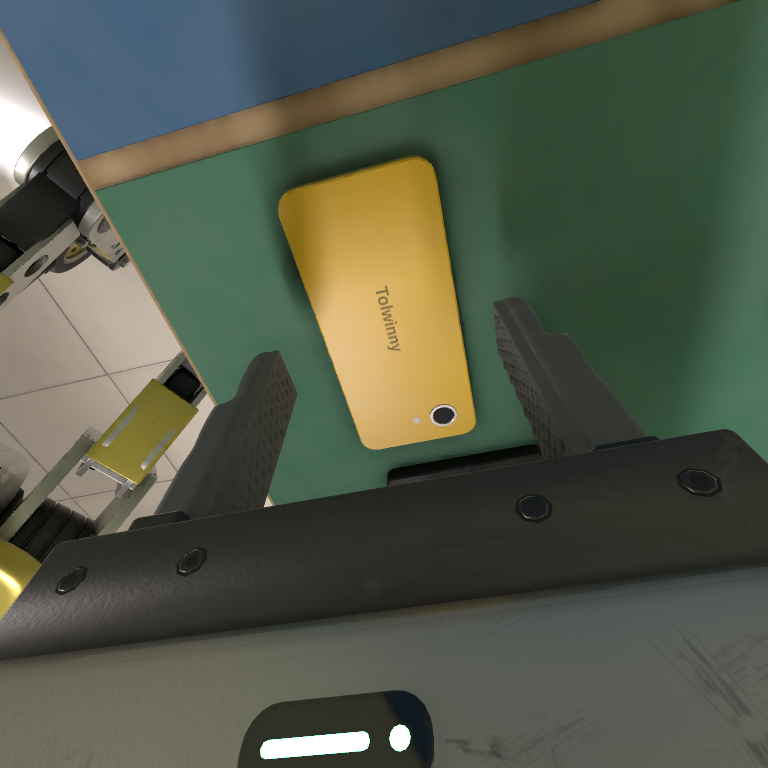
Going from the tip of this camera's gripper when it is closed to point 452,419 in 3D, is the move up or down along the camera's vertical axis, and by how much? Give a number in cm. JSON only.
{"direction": "down", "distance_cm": 2.9}

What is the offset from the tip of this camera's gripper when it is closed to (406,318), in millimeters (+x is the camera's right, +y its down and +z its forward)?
(8, -15, 24)

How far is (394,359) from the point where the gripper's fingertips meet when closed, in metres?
0.035

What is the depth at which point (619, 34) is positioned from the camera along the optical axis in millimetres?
133

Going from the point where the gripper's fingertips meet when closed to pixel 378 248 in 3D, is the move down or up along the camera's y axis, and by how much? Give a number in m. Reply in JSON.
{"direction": "up", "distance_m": 0.039}

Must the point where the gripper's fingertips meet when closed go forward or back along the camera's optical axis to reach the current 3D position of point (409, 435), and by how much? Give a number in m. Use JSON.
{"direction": "forward", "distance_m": 0.059}

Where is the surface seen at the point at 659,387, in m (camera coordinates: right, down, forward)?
(0.130, 0.002, 0.203)

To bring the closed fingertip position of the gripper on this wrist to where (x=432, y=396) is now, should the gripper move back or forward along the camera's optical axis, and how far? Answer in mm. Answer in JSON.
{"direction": "forward", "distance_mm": 46}

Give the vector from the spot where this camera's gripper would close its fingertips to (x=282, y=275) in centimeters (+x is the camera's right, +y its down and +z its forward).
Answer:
(-4.3, -3.2, 2.1)

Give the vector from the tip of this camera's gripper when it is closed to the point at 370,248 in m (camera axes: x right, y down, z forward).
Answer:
(-0.007, -0.039, 0.008)

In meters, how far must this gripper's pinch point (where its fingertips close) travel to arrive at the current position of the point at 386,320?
0.028

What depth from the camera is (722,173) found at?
15.2 centimetres

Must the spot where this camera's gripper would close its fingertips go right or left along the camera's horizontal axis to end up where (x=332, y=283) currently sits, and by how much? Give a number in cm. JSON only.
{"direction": "left", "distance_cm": 2.2}

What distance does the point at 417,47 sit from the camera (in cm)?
13.3

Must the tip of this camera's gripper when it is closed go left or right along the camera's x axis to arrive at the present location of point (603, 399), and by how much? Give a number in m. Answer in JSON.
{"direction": "right", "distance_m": 0.044}

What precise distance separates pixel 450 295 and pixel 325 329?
0.174 feet

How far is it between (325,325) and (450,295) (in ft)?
0.172

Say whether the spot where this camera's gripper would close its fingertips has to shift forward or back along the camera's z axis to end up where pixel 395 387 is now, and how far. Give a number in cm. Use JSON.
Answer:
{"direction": "forward", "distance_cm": 4.3}

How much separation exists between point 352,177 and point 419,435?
0.119 metres

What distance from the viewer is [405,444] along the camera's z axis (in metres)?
0.215
